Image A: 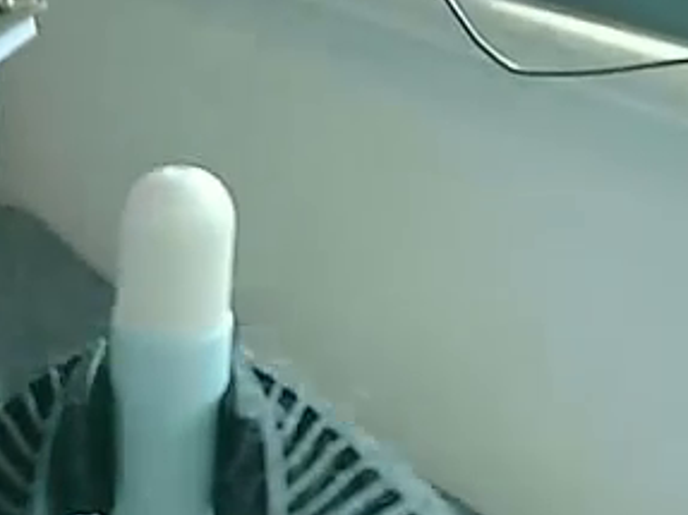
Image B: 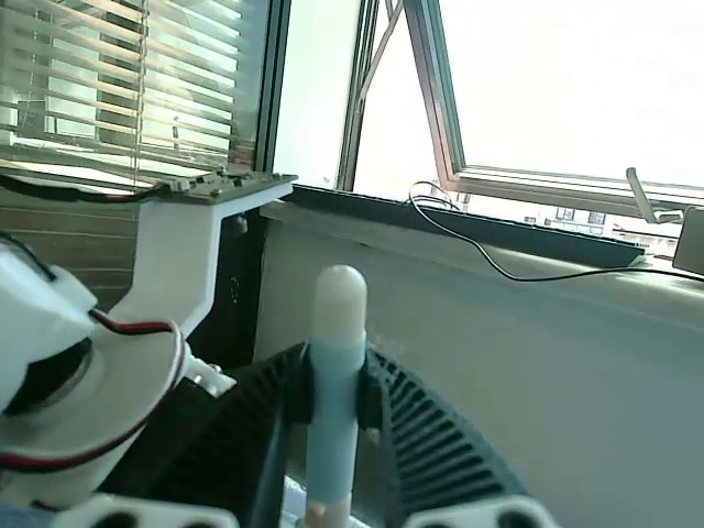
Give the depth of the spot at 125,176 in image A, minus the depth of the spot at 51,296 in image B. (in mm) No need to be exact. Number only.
603
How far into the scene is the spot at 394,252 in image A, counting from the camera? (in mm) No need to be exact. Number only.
590
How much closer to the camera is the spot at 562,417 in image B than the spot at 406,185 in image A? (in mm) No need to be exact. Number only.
114
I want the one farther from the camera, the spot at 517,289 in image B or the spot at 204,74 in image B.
spot at 204,74 in image B
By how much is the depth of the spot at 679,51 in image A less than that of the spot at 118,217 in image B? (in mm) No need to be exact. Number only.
222
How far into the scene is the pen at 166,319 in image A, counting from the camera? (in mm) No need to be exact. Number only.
111
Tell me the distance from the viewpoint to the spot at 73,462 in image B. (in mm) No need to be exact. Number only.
107
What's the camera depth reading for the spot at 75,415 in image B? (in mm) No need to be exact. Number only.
120
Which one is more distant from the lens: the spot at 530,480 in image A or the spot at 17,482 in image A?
spot at 530,480 in image A
